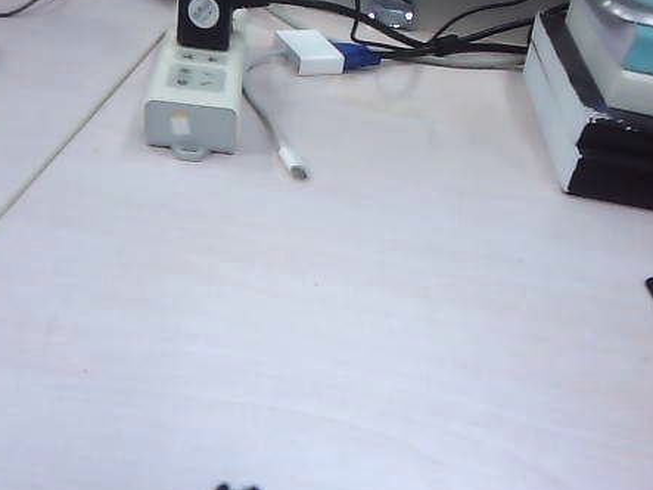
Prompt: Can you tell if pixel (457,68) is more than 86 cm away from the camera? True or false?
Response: False.

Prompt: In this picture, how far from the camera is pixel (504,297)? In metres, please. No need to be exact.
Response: 0.35 m.

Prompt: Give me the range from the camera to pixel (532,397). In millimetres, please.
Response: 293 mm.

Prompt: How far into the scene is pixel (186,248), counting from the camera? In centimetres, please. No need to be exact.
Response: 33 cm.

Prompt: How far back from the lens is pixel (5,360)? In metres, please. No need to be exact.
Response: 0.26 m.

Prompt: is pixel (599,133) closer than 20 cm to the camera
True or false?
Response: False.

